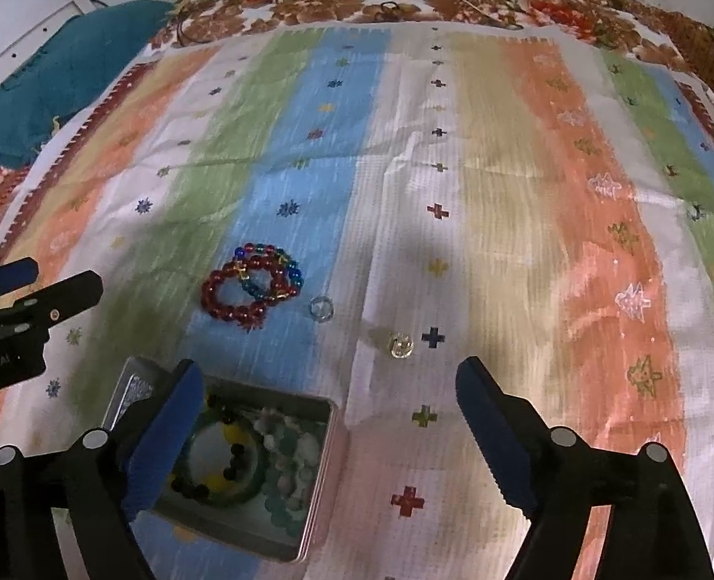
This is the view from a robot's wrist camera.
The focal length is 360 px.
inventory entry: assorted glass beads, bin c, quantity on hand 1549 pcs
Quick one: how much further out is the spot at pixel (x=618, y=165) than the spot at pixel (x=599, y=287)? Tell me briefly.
By about 6.6 centimeters.
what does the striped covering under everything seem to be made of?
it looks like woven fabric, maybe cotton.
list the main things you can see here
beaded bracelets, small rings, open tin, striped cloth, gripper fingers
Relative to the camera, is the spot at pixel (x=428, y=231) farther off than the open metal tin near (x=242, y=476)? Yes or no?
yes
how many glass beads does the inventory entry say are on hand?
the entry says there are 1549 pcs on hand.
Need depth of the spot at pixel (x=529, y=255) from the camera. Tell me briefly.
Around 28.2 centimeters.
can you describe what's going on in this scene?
a robot gripper is over a striped cloth with small stars and crosses on it. a couple of beaded bracelets and two small rings lie on the cloth, and an open container near the bottom holds more beaded jewelry.
